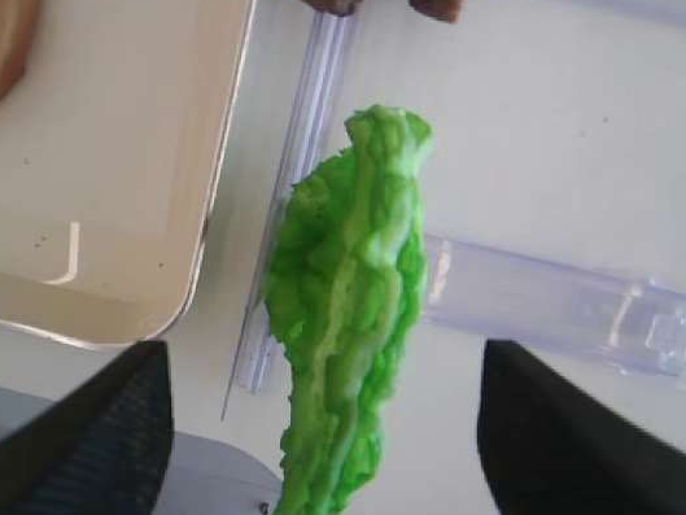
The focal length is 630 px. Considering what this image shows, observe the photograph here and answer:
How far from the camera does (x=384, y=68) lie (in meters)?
0.23

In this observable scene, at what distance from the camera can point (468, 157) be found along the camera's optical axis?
235 millimetres

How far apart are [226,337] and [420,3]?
5.57 inches

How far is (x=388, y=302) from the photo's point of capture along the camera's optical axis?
13.9 cm

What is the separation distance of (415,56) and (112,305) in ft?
0.48

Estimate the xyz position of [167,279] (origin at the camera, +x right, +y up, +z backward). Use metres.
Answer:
(-0.067, -0.008, -0.240)

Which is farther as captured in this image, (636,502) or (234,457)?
(234,457)

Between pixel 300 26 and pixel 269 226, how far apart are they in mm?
73

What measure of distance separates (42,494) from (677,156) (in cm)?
23.5

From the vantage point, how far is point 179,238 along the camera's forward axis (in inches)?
9.35

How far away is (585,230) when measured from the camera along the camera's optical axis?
241 mm

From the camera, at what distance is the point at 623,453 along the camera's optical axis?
8.0 centimetres

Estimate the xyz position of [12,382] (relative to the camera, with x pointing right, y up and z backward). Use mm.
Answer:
(-130, -49, -248)

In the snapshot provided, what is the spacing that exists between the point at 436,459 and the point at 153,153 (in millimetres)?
163

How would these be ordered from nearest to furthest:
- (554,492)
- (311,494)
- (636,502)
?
(636,502) < (554,492) < (311,494)

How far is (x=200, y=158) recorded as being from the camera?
23.2cm

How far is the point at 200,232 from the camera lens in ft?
0.72

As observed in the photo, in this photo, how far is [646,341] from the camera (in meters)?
0.25

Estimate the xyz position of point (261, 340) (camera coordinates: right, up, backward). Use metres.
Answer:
(-0.032, -0.032, -0.246)

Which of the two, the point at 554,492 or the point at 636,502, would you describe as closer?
the point at 636,502

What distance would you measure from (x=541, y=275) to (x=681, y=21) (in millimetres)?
101

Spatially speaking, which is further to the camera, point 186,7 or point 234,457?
point 234,457

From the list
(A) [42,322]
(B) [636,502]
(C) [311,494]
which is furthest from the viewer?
(A) [42,322]
